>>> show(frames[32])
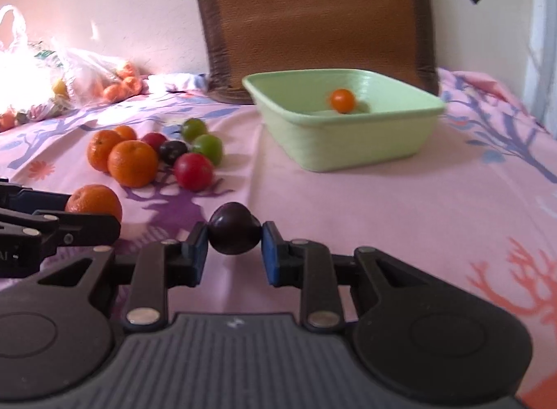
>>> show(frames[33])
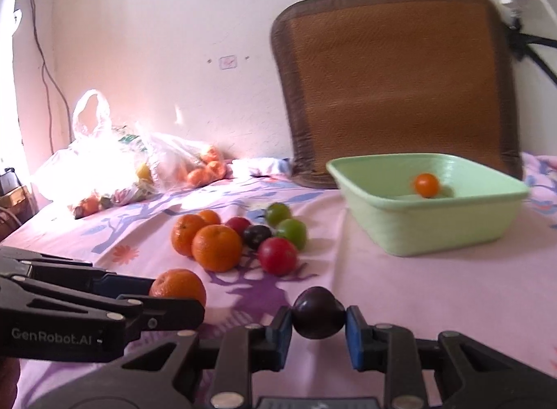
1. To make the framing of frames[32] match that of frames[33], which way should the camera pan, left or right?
Left.
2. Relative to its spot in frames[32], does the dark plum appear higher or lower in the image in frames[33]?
Lower.
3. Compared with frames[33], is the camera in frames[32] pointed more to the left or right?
Right.
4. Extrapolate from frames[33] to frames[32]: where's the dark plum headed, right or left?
Left.
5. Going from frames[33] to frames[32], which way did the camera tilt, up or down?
Down.
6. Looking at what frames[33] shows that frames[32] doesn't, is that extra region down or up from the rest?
Up.
